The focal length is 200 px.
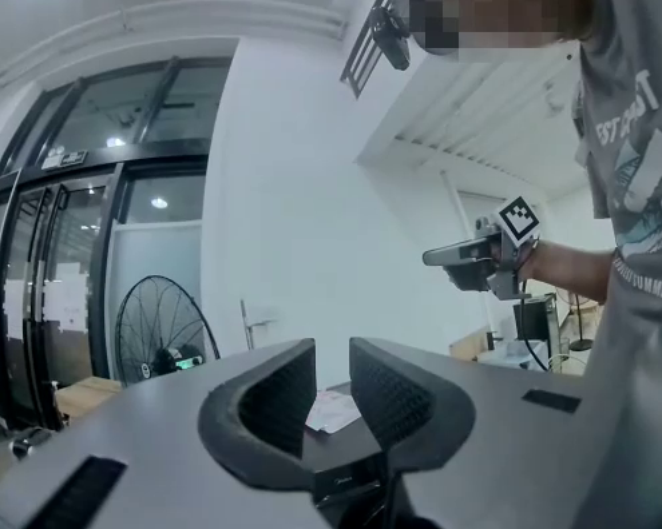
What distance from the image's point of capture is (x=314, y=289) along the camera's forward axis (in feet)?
4.038

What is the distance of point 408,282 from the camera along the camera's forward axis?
1457 mm

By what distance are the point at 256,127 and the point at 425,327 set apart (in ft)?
6.676

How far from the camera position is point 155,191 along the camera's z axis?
1.343 meters

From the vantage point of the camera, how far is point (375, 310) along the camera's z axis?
1.328 metres

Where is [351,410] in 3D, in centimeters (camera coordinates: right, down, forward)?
(6.6, 49.8, 61.4)

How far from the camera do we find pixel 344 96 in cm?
170.2

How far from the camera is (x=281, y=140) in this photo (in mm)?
1358

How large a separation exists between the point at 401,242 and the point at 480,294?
104.2 centimetres

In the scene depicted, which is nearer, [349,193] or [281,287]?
[281,287]

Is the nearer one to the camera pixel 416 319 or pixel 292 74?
pixel 416 319

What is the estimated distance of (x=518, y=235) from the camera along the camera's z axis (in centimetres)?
24.0

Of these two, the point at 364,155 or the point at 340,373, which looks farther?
the point at 364,155

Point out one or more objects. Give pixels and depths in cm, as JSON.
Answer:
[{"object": "distant pouch", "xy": [332, 409], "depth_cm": 59.4}]

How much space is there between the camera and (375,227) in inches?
57.32

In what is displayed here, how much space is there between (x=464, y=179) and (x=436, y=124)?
94.6 cm

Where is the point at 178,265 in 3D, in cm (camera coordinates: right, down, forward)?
(-111.0, 2.9, 127.8)

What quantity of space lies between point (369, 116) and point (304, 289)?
1316 millimetres
